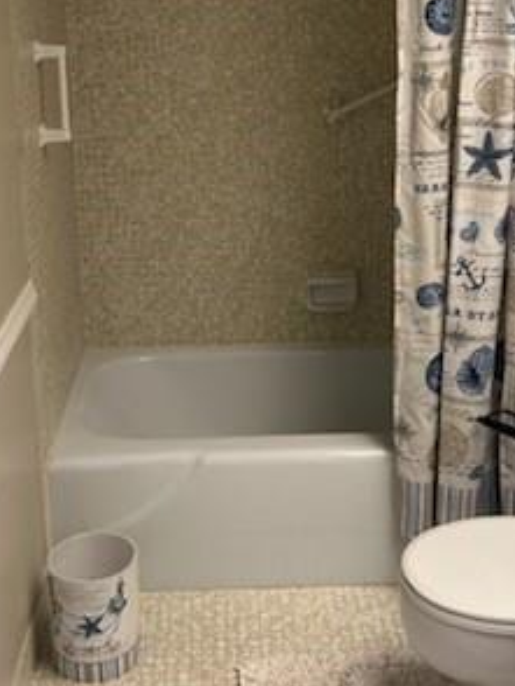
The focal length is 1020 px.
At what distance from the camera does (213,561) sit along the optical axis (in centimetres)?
282

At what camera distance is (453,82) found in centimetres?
237

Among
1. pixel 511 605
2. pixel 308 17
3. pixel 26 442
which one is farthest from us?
pixel 308 17

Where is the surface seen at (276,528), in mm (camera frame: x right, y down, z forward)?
(50, 479, 2799)

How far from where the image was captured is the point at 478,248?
246cm

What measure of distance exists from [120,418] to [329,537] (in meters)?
0.83

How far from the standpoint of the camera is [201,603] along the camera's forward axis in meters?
2.81

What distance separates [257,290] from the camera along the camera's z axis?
11.0 ft

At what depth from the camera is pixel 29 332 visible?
98.0 inches

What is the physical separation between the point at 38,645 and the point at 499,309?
54.2 inches

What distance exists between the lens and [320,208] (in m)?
3.27

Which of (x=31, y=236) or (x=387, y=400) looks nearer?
(x=31, y=236)

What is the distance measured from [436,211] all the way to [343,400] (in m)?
1.11

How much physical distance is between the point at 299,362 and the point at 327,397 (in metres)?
0.15

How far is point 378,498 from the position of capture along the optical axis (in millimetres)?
2777

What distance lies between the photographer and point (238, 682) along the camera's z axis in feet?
8.23

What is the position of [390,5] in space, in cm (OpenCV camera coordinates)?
(41, -104, 305)

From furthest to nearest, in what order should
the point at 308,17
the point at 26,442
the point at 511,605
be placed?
1. the point at 308,17
2. the point at 26,442
3. the point at 511,605

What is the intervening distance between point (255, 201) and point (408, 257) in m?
0.86

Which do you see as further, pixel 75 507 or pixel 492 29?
pixel 75 507

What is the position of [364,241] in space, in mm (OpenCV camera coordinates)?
(351, -332, 3322)

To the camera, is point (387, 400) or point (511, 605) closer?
point (511, 605)

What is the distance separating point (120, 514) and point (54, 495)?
175mm
